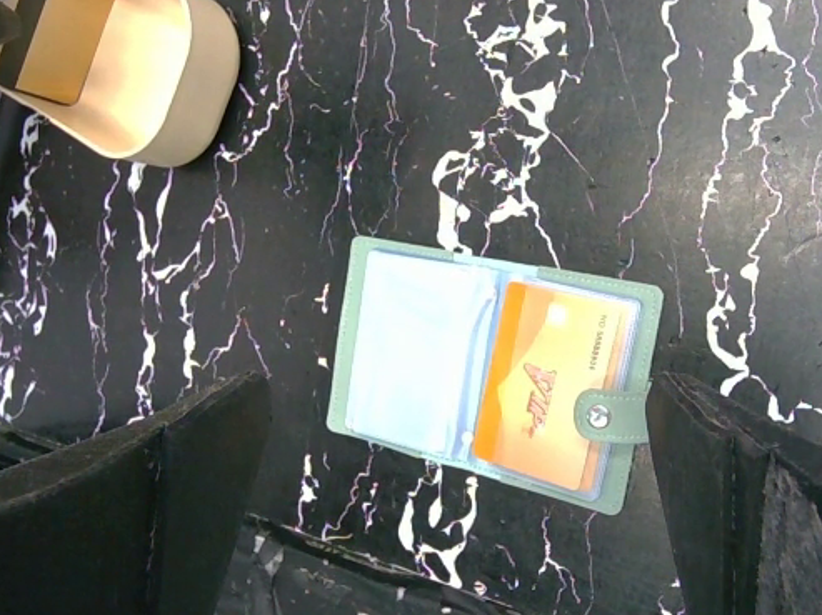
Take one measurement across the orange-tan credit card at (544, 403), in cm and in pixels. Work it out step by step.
True span ≈ 8.6 cm
Edge pixels: (529, 475), (568, 293)
Span in pixels = √((568 − 529)² + (475 − 293)²) = 186 px
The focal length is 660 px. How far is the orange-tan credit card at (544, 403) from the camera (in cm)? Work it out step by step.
Distance = focal length × true span ÷ span in pixels = 660 × 8.6 ÷ 186 = 30.5 cm
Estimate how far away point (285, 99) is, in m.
0.360
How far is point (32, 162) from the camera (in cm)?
44.1
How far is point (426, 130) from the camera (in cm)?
32.8
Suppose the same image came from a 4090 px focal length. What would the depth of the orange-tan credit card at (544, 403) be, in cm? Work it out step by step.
Distance = focal length × true span ÷ span in pixels = 4090 × 8.6 ÷ 186 = 189.1 cm
